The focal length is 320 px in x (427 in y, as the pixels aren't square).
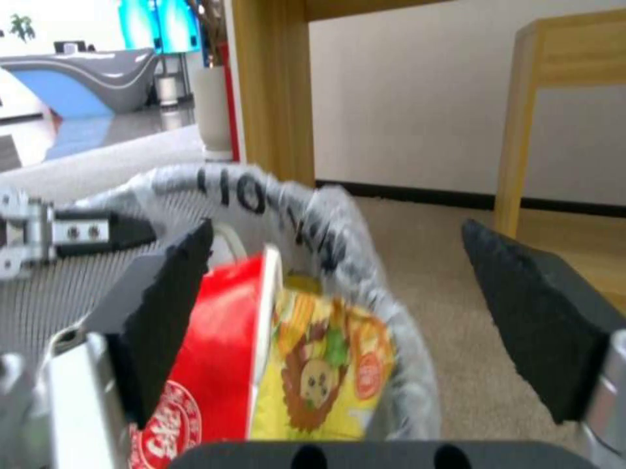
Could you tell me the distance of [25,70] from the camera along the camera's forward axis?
404.0 centimetres

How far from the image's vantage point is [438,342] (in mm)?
661

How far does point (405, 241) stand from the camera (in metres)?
1.036

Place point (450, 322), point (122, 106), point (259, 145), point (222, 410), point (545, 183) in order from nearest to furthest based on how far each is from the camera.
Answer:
1. point (222, 410)
2. point (450, 322)
3. point (259, 145)
4. point (545, 183)
5. point (122, 106)

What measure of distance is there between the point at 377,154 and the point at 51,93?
15.919 ft

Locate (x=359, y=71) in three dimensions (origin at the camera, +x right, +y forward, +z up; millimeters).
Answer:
(196, 1350, 525)

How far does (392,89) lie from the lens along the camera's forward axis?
1.306 metres

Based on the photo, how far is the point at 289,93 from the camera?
1030mm

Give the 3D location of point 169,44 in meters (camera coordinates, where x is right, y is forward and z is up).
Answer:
(-2.214, 4.794, 2.191)

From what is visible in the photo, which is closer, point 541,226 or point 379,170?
point 541,226

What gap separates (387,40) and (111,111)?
14.629 ft

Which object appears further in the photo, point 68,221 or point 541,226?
point 541,226

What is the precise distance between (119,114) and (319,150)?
411.5cm

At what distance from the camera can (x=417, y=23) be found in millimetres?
1212

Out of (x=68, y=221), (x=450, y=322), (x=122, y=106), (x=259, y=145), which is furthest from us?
(x=122, y=106)

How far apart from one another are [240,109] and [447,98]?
837mm

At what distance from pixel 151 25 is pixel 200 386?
5651mm

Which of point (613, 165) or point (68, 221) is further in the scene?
point (613, 165)

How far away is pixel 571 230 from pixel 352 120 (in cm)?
87.1

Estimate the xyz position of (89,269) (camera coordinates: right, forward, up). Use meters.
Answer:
(-0.138, 0.191, -0.016)

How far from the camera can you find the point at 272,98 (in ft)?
3.112

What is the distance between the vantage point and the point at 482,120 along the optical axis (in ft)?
3.917

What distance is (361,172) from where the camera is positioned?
1.448m
